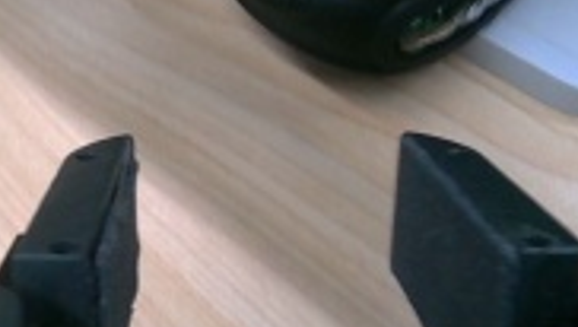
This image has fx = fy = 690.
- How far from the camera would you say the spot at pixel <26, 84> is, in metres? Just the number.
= 0.202
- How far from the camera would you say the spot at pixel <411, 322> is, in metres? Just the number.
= 0.173
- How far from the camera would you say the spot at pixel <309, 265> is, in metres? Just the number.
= 0.178
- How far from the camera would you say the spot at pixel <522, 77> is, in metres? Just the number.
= 0.196
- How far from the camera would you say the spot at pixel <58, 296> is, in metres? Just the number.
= 0.067
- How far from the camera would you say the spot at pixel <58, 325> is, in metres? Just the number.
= 0.067
